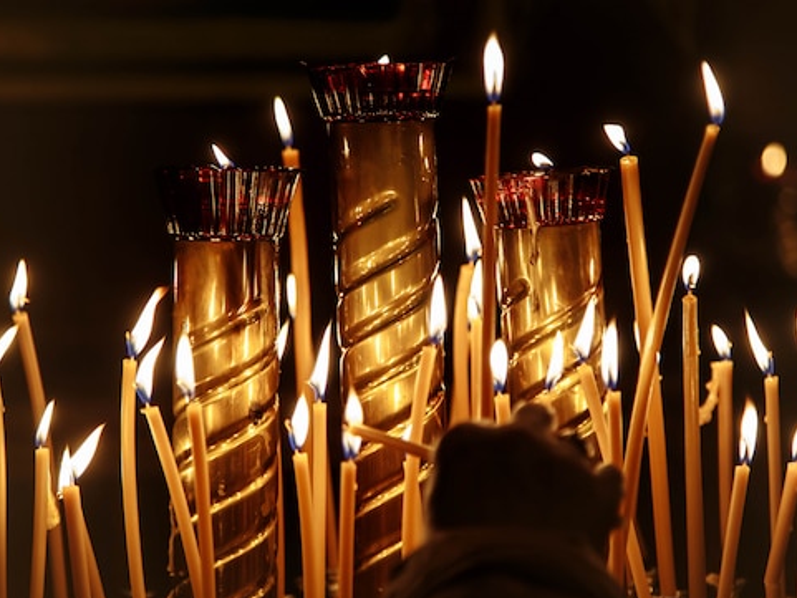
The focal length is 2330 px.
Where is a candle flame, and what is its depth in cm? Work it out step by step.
Location: (322, 366)
Edges: (317, 400), (327, 325)
Apparent span = √((327 - 317)² + (400 - 325)²) = 76 px
Actual span ≈ 3.5 cm
Distance from the camera = focal length · actual span / apparent span = 2330 · 3.5 / 76 = 107.3 cm
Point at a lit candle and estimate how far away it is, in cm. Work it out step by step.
Location: (670, 289)
Edges: (627, 514), (710, 67)
Apparent span = √((710 - 627)² + (514 - 67)²) = 455 px
Actual span ≈ 20.9 cm
Distance from the camera = focal length · actual span / apparent span = 2330 · 20.9 / 455 = 107.0 cm
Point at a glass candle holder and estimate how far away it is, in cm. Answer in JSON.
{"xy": [380, 290], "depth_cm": 116.0}
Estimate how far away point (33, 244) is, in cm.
151.2
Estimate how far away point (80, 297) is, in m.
1.52
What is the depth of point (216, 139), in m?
1.52
